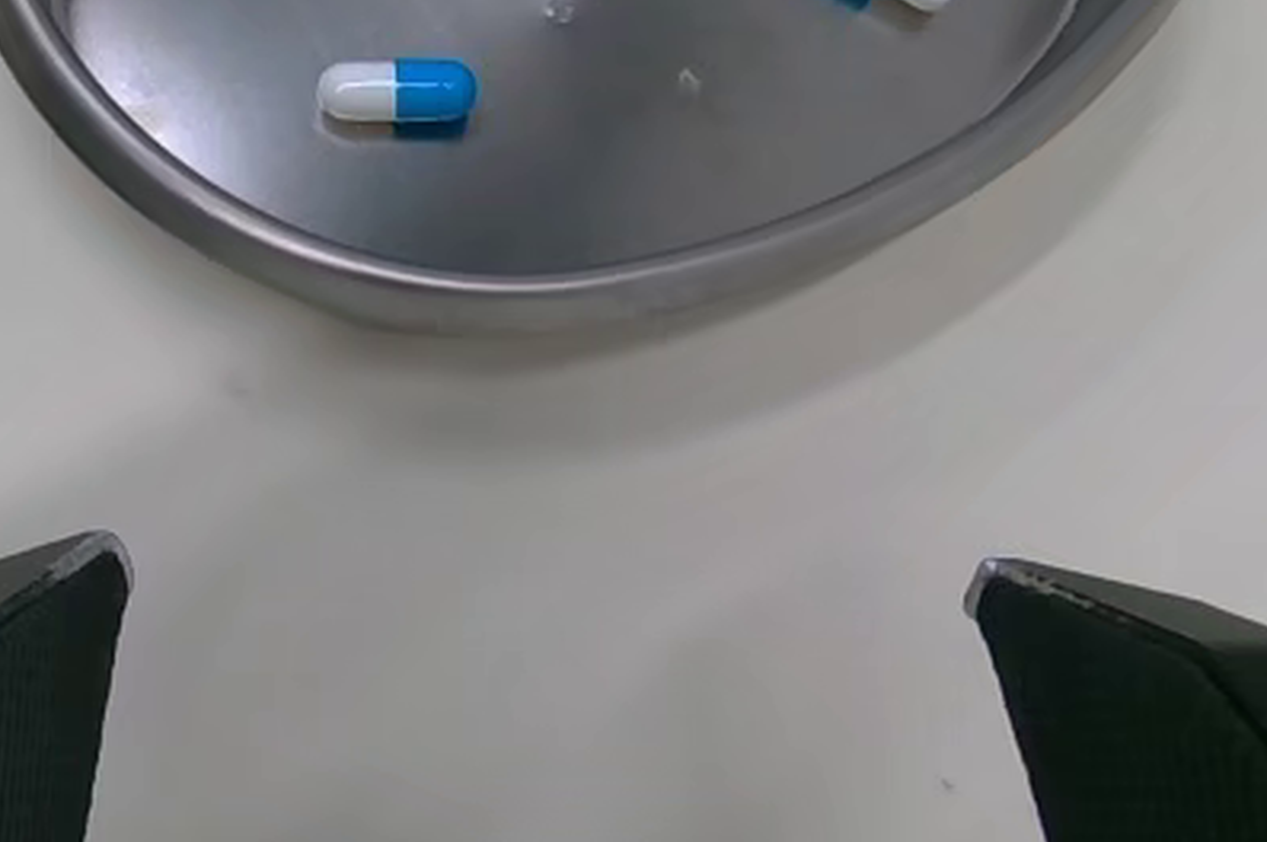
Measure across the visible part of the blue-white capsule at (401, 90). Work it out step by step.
Actual span ≈ 2.1 cm
Edge pixels: (320, 90), (477, 90)
Span in pixels = 477 − 320 = 157 px
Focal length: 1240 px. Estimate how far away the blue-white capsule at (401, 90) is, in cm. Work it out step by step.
Distance from the camera = focal length × actual span ÷ span in pixels = 1240 × 2.1 ÷ 157 = 16.6 cm
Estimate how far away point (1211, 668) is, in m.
0.07
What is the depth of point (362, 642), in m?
0.15
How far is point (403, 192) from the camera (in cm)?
16.9
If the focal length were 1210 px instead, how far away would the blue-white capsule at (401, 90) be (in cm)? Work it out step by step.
Distance from the camera = focal length × actual span ÷ span in pixels = 1210 × 2.1 ÷ 157 = 16.2 cm
